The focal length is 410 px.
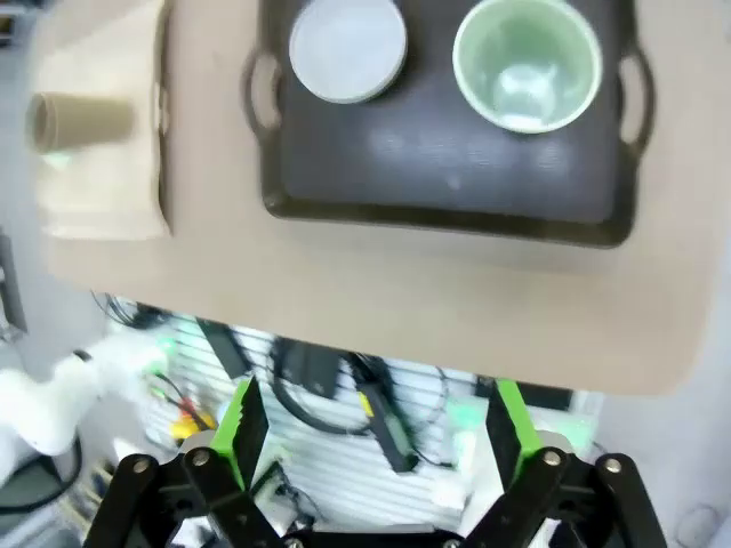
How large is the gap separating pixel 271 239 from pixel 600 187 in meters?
0.373

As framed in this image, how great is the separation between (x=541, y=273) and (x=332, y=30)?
0.317 metres

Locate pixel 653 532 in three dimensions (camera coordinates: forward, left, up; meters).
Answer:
(0.067, -0.066, -0.058)

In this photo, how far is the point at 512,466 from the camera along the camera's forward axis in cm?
11.3

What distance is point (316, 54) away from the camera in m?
0.356

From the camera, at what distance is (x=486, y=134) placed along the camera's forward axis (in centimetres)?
37.0

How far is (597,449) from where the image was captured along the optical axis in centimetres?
129.1

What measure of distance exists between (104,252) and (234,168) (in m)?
0.350

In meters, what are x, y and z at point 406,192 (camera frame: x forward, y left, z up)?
(0.415, -0.036, 0.093)

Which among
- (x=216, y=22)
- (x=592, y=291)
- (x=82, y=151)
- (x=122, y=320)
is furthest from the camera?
(x=122, y=320)

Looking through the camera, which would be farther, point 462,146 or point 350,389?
point 350,389

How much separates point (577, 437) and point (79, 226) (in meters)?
0.938

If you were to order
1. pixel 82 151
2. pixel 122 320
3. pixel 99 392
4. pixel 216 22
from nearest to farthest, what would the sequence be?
pixel 216 22, pixel 82 151, pixel 99 392, pixel 122 320

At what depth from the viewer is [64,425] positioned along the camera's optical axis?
0.566 metres

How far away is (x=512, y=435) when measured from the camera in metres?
0.117

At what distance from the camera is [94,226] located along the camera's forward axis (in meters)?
0.625

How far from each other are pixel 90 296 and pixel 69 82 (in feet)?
6.409

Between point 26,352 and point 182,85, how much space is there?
384.0cm

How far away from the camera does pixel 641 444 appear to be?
4.012 feet

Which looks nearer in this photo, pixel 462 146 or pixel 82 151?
pixel 462 146

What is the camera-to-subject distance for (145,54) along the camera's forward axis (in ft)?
1.527

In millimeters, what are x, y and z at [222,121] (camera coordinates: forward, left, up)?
(471, 187, 203)

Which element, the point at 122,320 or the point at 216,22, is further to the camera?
the point at 122,320
